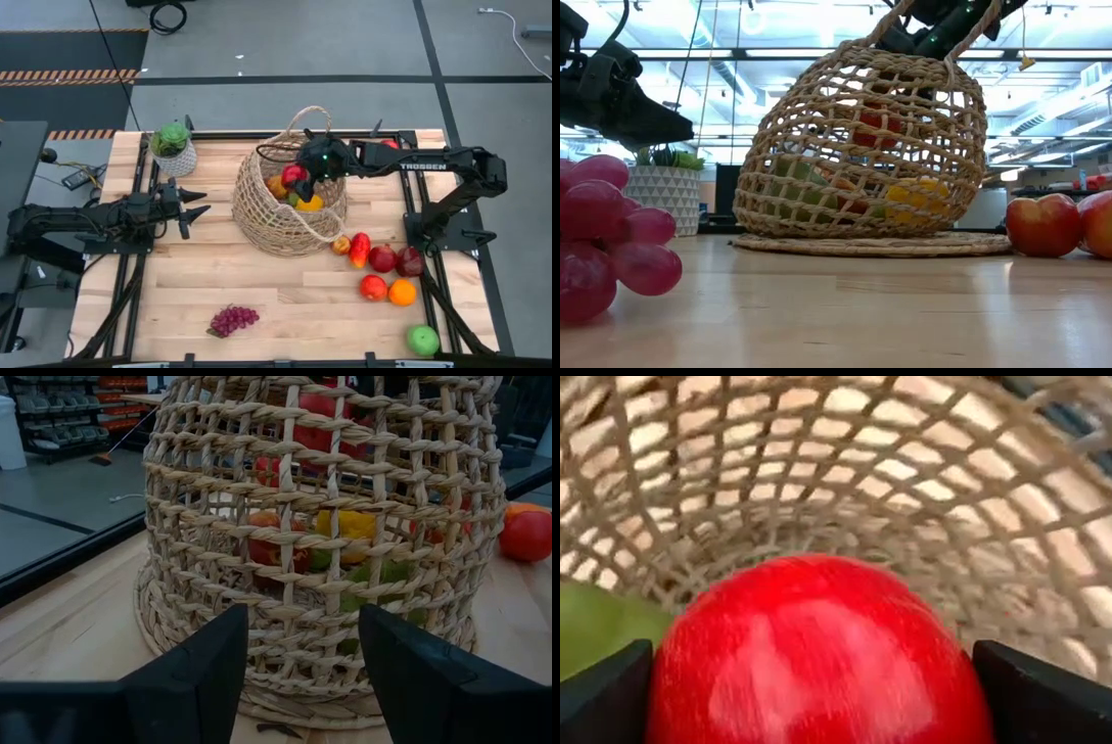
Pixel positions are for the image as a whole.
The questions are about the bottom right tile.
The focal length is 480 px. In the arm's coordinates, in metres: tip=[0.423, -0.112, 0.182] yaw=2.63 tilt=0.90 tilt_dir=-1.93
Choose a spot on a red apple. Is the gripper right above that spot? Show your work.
Red apple: at (815, 699)
Going straight down, the gripper lands at: (821, 659)
Offset right in the image ≈ 0.001 m
Offset up in the image ≈ -0.016 m
Image right, in the arm's axes = (cos(yaw), sin(yaw)) = (cos(2.63), sin(2.63)) = (-0.872, 0.490)
Image up, in the arm's axes = (-sin(yaw), cos(yaw)) = (-0.490, -0.872)
Move = offset right · image right + offset up · image up = 0.001 · (-0.872, 0.490) + (-0.016) · (-0.490, -0.872) = (0.007, 0.014) m
New position = tip + move = (0.423, -0.112) + (0.007, 0.014) = (0.430, -0.098) m
Distance to move = √(0.007² + 0.014²) = 0.016 m
Lined up (within 0.02 m)? 0.016 < 0.02, so yes
